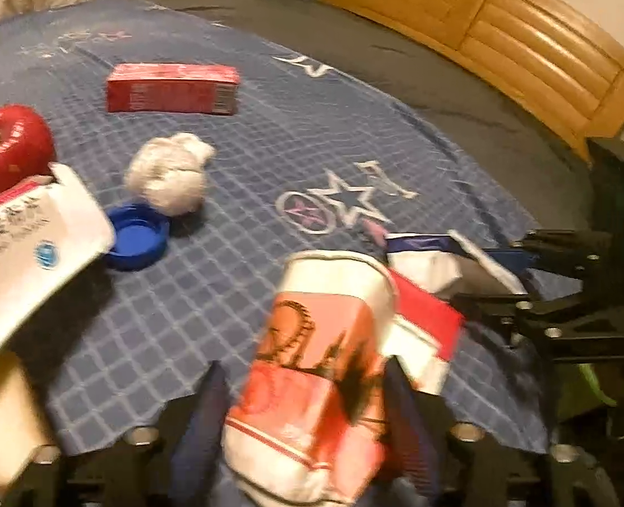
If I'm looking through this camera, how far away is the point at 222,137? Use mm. About 261 mm.
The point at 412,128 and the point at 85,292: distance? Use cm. About 41.9 cm.
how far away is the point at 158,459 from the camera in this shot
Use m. About 0.064 m.
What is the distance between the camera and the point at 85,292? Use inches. About 5.5 in.
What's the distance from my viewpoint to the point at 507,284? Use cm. About 19.2 cm.
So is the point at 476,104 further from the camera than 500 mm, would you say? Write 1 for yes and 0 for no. 1
